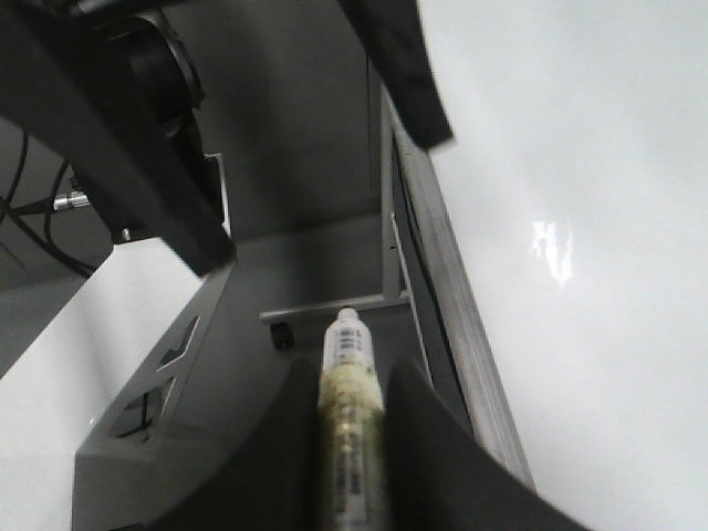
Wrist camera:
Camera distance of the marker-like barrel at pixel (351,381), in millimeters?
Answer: 102 millimeters
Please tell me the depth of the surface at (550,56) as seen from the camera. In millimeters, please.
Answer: 366 millimeters
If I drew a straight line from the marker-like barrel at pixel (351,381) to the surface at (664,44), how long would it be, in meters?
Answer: 0.355 meters
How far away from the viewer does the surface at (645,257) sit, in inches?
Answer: 11.0 inches
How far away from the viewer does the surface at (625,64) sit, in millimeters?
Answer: 351 millimeters
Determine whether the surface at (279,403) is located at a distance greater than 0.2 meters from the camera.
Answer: no
